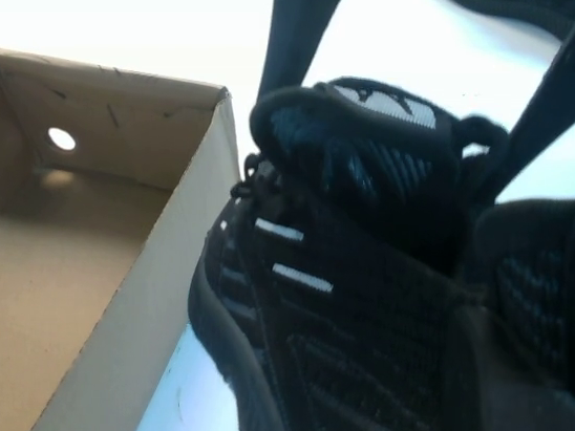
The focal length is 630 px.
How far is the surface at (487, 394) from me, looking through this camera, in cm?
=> 7.8 centimetres.
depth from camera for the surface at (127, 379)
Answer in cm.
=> 39.1 centimetres.
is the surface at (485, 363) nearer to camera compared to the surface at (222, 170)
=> Yes.
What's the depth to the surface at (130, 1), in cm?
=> 78.4 centimetres.
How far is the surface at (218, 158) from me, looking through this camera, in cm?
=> 45.5 centimetres.
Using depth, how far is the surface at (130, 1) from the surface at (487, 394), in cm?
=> 79.1 centimetres.
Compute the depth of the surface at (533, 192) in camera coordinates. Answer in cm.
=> 54.2 centimetres.
